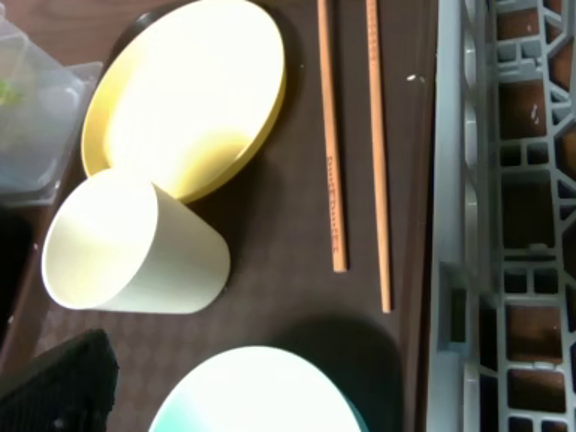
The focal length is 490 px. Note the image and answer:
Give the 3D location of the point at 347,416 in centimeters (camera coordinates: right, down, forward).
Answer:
(2.6, 8.5, 20.7)

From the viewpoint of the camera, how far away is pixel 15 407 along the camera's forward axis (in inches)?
2.95

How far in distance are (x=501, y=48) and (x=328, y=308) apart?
18.2cm

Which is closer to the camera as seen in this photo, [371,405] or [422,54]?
[371,405]

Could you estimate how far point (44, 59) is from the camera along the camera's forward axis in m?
0.428

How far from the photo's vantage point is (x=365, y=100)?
31.5 centimetres

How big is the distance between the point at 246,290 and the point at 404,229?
106mm

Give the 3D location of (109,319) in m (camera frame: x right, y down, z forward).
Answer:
(-0.121, 0.071, 0.354)

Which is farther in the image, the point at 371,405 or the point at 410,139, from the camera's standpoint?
the point at 410,139

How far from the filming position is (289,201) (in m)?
0.317

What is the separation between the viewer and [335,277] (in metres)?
0.282

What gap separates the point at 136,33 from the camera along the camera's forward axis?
0.453m

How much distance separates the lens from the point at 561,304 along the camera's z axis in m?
0.211

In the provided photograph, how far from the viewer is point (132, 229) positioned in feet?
0.932

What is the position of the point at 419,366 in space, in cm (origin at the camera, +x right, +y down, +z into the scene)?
(6.6, 7.6, 24.0)

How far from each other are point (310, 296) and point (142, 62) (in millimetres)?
264

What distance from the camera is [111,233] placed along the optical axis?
0.953 feet

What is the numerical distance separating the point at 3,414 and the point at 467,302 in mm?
144

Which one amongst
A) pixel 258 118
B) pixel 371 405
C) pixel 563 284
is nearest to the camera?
pixel 563 284

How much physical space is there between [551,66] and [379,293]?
16.1 cm

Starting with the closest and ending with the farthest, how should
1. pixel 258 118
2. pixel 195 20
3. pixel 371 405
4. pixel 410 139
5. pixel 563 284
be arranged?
1. pixel 563 284
2. pixel 371 405
3. pixel 410 139
4. pixel 258 118
5. pixel 195 20

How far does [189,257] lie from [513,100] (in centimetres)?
20.1
